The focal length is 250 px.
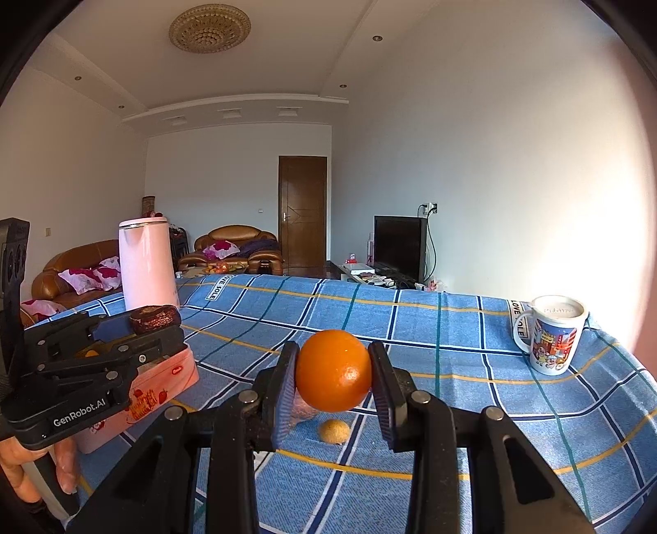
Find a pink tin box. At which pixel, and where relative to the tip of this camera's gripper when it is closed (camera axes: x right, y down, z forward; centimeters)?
(160, 390), offset (-19.2, 8.4, 8.6)

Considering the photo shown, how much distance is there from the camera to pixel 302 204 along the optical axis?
438.6 centimetres

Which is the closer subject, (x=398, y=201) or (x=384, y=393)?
(x=384, y=393)

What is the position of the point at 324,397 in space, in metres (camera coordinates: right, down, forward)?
(-0.003, 0.048, 0.098)

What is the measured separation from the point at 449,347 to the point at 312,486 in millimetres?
286

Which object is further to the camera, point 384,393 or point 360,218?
point 360,218

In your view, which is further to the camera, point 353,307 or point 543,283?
point 543,283

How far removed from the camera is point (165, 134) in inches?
128.85

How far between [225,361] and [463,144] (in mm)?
1629

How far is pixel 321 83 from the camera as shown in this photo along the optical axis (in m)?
2.607

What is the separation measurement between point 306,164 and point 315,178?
317mm

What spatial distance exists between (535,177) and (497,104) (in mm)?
474

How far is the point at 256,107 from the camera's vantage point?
3121 mm

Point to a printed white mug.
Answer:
[552, 335]

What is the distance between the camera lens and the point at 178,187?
11.878 feet

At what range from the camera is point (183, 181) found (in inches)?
142.65

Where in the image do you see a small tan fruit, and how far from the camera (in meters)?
(335,430), 0.191 meters

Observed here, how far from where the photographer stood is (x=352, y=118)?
299.4cm

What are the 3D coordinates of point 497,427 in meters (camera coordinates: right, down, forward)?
(0.051, 0.044, 0.056)

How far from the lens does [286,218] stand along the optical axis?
4358mm
